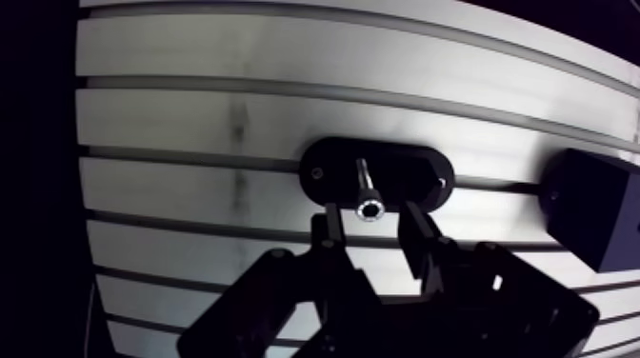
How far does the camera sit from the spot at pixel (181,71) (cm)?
I'd say 21.7 centimeters.
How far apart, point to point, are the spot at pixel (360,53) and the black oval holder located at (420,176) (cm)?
Close to 8.7 centimeters.
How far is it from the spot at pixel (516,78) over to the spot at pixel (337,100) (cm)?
The distance is about 13.1 centimeters.
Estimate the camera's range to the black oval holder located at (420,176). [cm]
It's about 22.8 centimeters away.
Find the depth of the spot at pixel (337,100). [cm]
22.5 centimeters, roughly.
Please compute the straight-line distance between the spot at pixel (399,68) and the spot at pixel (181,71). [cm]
About 13.9 centimeters apart.
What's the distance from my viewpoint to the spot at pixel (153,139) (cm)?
Approximately 23.0 centimeters.
